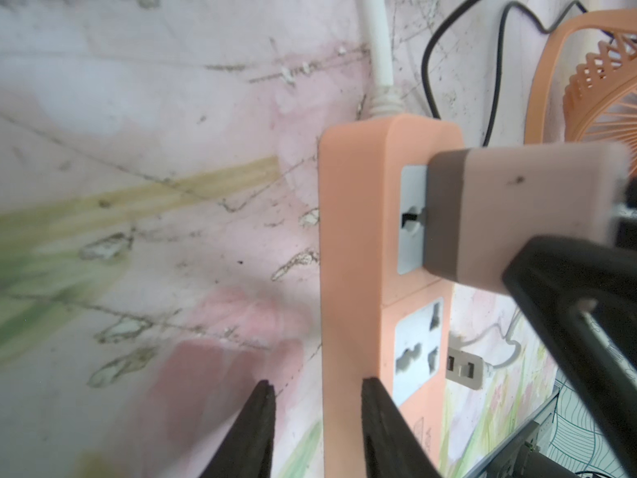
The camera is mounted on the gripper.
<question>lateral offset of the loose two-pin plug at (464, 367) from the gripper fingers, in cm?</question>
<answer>9.5 cm right</answer>
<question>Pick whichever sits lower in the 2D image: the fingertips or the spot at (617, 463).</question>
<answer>the spot at (617, 463)</answer>
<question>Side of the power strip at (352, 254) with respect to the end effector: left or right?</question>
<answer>right</answer>
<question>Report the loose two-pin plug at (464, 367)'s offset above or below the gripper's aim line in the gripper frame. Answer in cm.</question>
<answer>6.2 cm down</answer>
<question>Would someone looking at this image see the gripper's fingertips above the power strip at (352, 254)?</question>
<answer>nope</answer>
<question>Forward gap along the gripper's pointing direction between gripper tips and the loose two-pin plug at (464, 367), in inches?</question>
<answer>about 2.4 in</answer>
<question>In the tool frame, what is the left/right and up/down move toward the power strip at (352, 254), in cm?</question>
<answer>1.2 cm right and 4.0 cm up</answer>
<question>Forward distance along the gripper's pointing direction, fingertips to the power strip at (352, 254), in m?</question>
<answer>about 0.021 m</answer>
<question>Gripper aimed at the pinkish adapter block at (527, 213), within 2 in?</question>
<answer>nope</answer>
